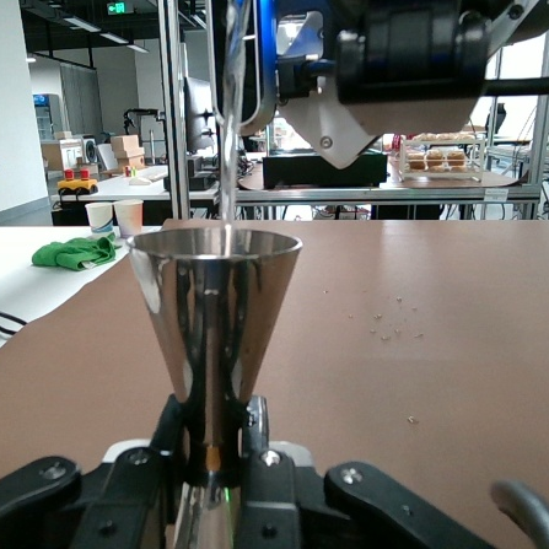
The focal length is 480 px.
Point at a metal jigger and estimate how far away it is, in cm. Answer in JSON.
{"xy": [213, 281], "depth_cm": 10.5}
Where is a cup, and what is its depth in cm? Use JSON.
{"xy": [132, 208], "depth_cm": 117.9}
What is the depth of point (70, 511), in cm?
10.7
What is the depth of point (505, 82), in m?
0.195
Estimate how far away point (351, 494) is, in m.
0.106
